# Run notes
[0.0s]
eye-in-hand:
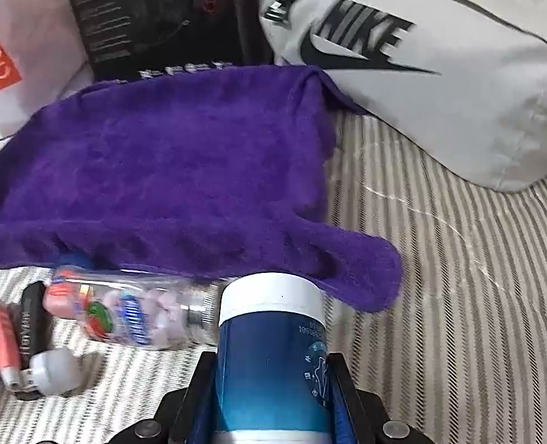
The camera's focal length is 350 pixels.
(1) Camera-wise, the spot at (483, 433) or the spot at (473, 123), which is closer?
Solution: spot at (483, 433)
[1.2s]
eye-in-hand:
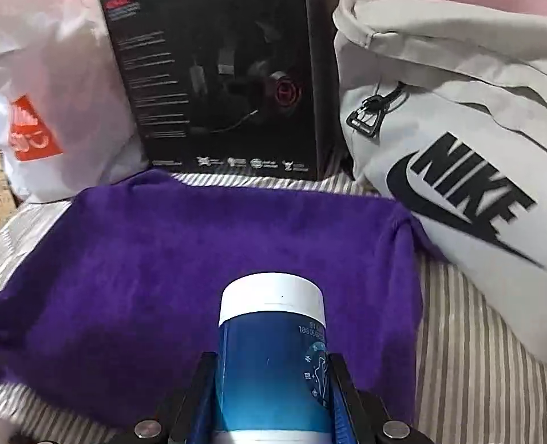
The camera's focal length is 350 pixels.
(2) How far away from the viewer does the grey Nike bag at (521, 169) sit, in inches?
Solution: 6.7
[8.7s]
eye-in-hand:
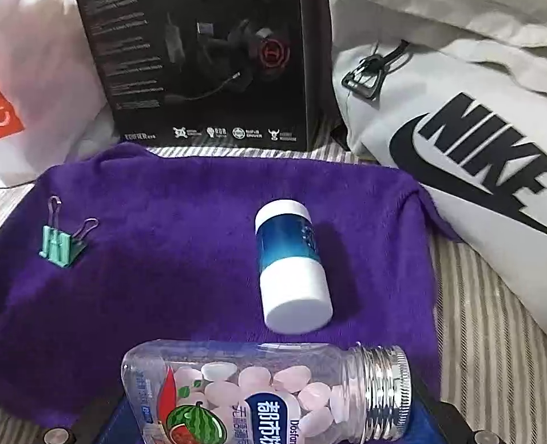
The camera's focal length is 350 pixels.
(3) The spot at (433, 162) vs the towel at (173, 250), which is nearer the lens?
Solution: spot at (433, 162)
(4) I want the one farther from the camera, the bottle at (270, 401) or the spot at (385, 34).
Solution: spot at (385, 34)
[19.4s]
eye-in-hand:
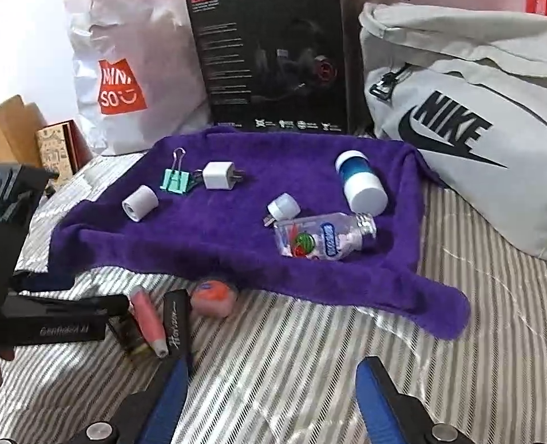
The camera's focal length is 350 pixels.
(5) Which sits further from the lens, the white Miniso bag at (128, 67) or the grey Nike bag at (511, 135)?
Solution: white Miniso bag
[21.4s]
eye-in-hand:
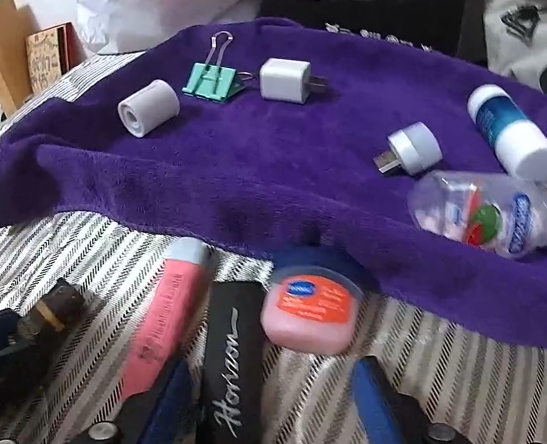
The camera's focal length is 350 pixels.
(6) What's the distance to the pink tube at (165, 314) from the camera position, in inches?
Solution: 4.9
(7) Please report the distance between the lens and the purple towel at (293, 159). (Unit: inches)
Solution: 7.5
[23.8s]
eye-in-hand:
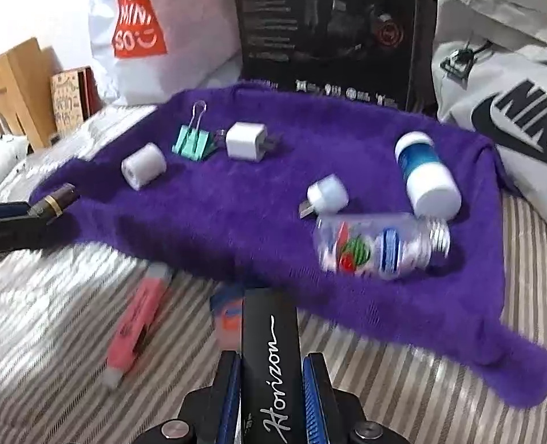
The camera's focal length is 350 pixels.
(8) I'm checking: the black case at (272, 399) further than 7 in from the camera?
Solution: no
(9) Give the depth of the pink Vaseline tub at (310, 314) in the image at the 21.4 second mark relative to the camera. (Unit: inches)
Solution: 4.5
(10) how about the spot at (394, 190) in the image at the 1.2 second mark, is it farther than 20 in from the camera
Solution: no
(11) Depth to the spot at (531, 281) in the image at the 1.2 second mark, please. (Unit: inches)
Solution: 6.7
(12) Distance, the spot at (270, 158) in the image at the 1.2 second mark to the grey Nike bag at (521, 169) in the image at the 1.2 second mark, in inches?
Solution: 9.6
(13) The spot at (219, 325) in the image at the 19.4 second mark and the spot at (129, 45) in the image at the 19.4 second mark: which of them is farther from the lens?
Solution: spot at (129, 45) in the image at the 19.4 second mark
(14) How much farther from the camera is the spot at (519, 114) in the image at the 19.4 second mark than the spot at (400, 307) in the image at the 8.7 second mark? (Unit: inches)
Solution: 2.5
